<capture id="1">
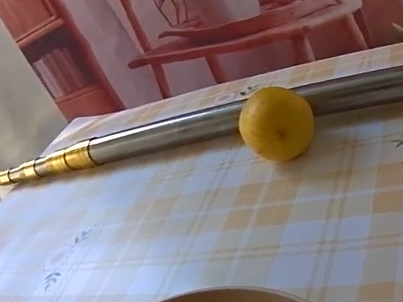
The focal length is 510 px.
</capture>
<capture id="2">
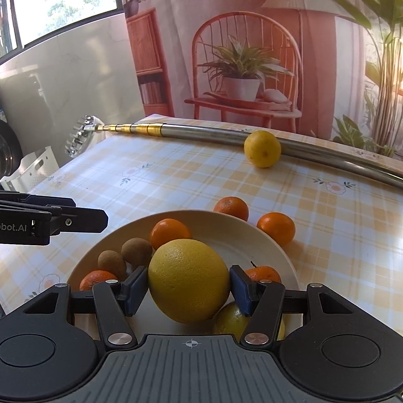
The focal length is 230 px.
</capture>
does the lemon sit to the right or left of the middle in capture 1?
Right
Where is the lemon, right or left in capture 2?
Right
